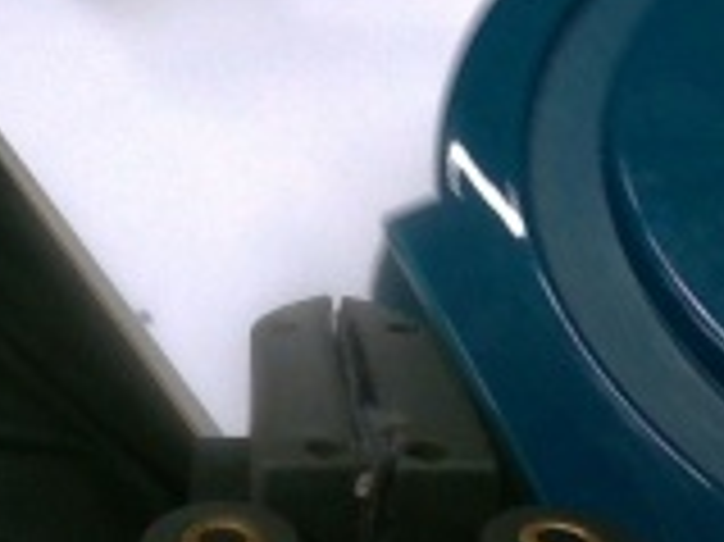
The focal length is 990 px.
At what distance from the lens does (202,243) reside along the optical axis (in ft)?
0.694

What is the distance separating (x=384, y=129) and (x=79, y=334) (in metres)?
0.102

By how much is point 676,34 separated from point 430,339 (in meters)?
0.056

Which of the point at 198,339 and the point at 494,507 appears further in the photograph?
the point at 198,339

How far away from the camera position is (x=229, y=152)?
0.229m

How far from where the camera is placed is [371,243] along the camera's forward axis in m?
0.207

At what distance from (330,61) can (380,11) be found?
0.021m

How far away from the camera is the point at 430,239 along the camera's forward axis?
0.114m

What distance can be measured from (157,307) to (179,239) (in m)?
0.019

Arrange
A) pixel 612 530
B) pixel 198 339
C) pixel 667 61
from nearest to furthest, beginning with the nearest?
pixel 612 530
pixel 667 61
pixel 198 339

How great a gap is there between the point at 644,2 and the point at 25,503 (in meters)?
0.172

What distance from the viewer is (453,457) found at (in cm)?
8.2

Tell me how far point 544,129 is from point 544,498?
4.9 cm

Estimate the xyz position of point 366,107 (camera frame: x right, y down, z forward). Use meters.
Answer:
(0.000, -0.037, 0.233)

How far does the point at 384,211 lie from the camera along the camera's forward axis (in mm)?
213

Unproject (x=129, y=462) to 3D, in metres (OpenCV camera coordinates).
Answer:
(-0.059, 0.048, 0.241)

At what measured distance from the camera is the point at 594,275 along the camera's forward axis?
103 millimetres

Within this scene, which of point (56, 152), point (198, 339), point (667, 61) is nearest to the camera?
point (667, 61)

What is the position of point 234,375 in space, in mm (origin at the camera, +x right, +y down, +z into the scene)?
(-25, 20, 190)

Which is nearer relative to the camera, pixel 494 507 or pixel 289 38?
pixel 494 507

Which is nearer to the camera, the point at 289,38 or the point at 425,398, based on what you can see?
the point at 425,398

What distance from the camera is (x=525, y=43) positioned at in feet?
0.444

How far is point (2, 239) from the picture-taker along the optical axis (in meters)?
0.283
